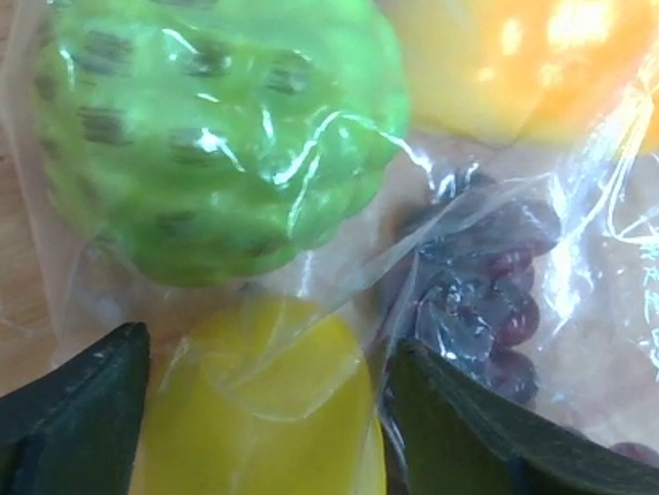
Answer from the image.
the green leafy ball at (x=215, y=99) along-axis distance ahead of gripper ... 1.8 cm
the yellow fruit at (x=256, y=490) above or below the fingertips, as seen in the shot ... Below
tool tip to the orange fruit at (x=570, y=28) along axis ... 6.1 cm
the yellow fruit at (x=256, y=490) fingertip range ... 3.4 cm
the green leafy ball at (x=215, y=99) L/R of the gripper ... Left
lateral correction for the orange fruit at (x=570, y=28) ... Right
